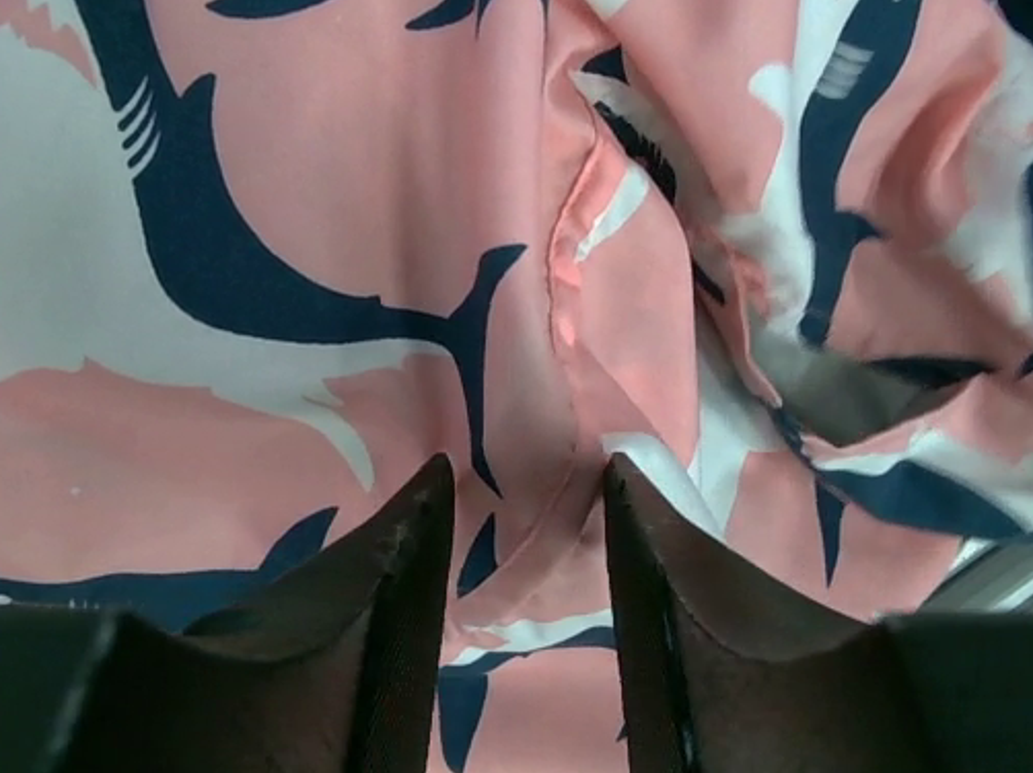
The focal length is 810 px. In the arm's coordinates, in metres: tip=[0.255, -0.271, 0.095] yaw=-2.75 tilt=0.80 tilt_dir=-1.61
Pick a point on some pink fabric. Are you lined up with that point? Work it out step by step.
Pink fabric: at (180, 288)
Where the gripper would land, going straight down: (525, 473)
Offset right in the picture ≈ -0.056 m
Offset up in the picture ≈ 0.035 m
Picture right, in the arm's axes = (cos(yaw), sin(yaw)) = (cos(-2.75), sin(-2.75)) = (-0.924, -0.382)
Picture up, in the arm's axes = (-sin(yaw), cos(yaw)) = (0.382, -0.924)
Move = offset right * picture right + offset up * picture up = -0.056 * (-0.924, -0.382) + 0.035 * (0.382, -0.924) = (0.065, -0.011) m
New position = tip + move = (0.255, -0.271) + (0.065, -0.011) = (0.320, -0.282) m
Length of the move = sqrt(0.065^2 + (-0.011)^2) = 0.066 m
Lined up (within 0.02 m)? 0.066 >= 0.02, so no
